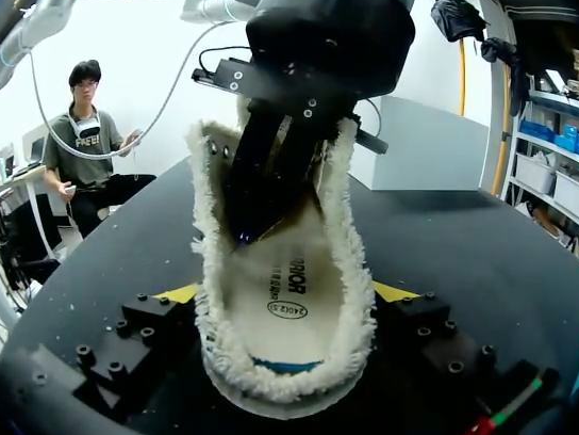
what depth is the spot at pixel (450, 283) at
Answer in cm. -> 13.6
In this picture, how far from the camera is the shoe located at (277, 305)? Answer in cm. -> 9.6
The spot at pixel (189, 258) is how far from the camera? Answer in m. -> 0.162
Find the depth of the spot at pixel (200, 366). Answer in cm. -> 8.5
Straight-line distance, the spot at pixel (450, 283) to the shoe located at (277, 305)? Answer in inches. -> 5.4
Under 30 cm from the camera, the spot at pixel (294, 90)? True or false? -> True.
